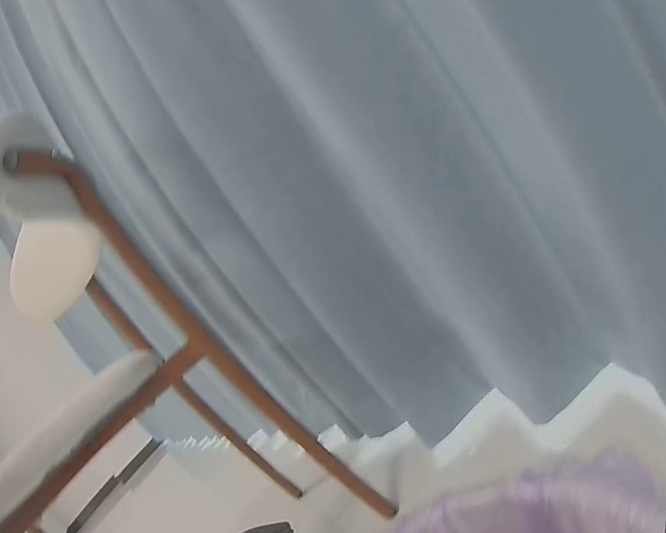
- The point at <338, 152> from the point at <176, 162>, distance? Measure in millimeters. Reply in plain English.
- Around 343 mm.
- The point at <313, 236> from the point at <221, 54>, distance? Measure in millimeters. Reply in plain English.
- Around 292 mm.
- The point at <368, 246> from the point at <492, 269>, distance? Measure in millimeters. Reply in plain English.
- Around 205 mm.
- How far back from the lens is the point at <492, 269>? Measure in millimeters. Reply in plain English.
- I'd estimate 432 mm.
- Estimate depth: the point at <313, 236>. Measure in millimeters. Reply in plain English.
- I'd estimate 586 mm.
- Say the depth of the point at <221, 54>. Measure in millimeters. Reply in plain English.
- The point at <221, 54> sits about 571 mm away.
